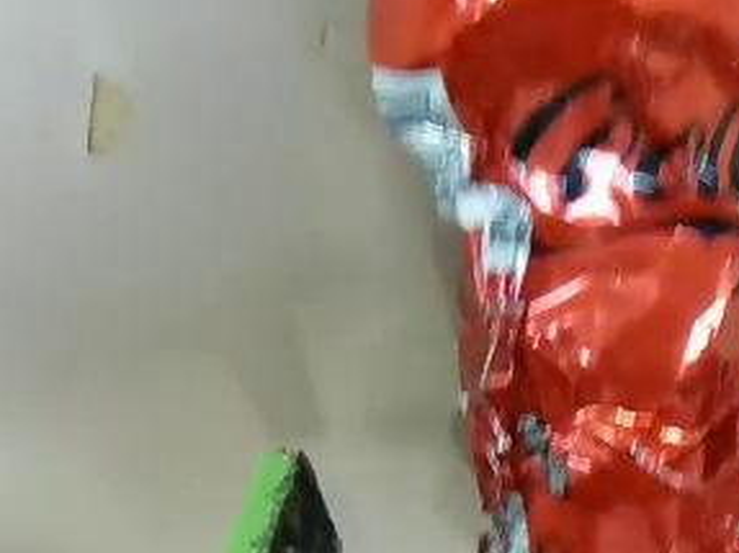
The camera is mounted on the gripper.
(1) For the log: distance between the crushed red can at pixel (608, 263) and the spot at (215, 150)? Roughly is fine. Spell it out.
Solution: Six centimetres.
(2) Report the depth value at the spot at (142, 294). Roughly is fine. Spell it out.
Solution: Fifteen centimetres.
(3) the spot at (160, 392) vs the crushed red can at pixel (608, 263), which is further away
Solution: The spot at (160, 392).
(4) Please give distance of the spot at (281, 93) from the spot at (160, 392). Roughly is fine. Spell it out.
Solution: Six centimetres.
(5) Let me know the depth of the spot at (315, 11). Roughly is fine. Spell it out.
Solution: Fourteen centimetres.
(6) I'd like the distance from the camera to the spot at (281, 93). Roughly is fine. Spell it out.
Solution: Fourteen centimetres.
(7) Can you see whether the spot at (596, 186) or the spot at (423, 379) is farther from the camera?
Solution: The spot at (423, 379).
